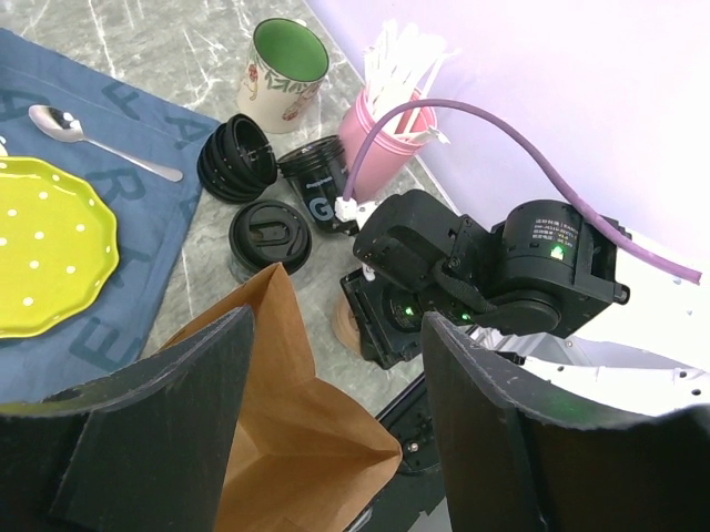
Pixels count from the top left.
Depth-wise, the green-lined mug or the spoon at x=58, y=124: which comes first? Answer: The spoon.
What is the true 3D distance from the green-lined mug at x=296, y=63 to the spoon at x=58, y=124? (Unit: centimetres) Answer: ~30.3 cm.
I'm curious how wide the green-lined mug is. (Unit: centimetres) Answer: ~9.4 cm.
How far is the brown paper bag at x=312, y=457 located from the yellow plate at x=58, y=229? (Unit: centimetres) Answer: ~37.0 cm.
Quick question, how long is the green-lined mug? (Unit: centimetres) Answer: ~14.7 cm.
